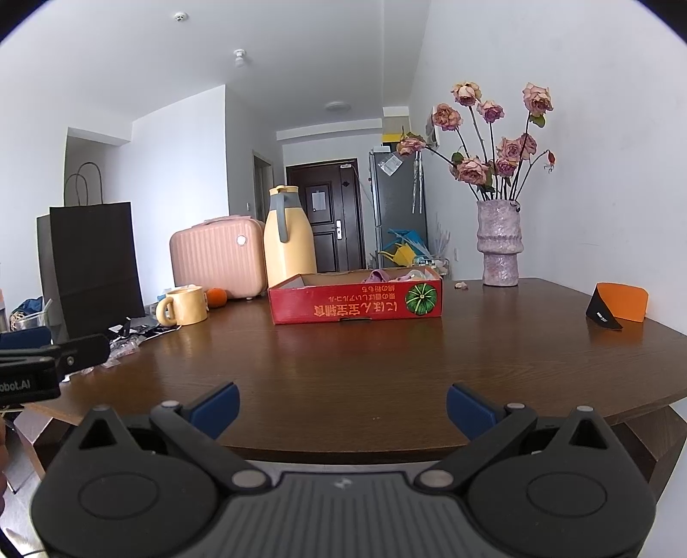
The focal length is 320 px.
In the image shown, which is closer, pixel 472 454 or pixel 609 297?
pixel 472 454

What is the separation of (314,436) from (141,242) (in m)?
3.784

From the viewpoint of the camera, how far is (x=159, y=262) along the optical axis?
3.143m

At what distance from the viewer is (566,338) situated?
0.397 metres

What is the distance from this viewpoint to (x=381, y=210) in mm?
3361

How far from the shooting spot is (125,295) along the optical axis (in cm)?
66.6

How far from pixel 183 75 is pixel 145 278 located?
7.565 ft

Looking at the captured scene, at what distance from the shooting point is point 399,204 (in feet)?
10.864

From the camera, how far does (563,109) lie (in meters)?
0.590

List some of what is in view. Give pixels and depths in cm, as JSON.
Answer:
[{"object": "red box", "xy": [357, 302], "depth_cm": 58.4}]

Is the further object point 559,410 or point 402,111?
point 402,111

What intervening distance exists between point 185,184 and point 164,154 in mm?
528

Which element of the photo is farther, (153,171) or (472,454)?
(153,171)

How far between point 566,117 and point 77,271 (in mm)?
1270

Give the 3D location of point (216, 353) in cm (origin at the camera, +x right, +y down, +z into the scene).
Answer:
(-20.4, 7.2, 47.9)

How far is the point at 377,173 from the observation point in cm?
323.6

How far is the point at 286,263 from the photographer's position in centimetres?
83.2

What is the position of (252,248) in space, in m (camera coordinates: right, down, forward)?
(-0.262, -0.172, 0.875)
